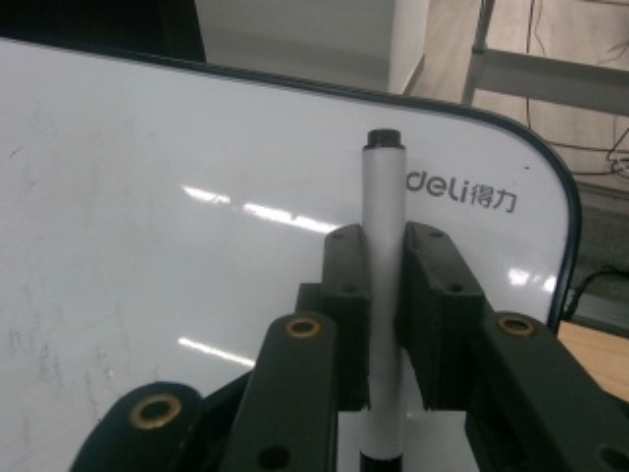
distance from the surface at (496, 40) to the surface at (478, 250) is roughly two hundred fifty-seven centimetres
The camera sees the surface at (158, 274) at a depth of thirteen centimetres.
From where the picture was taken, the surface at (93, 128) is about fifteen centimetres away.
The distance from the camera to the surface at (610, 209) is one hundred forty-one centimetres.
A straight line from the surface at (455, 353) to the surface at (93, 128) would be thirteen centimetres long.
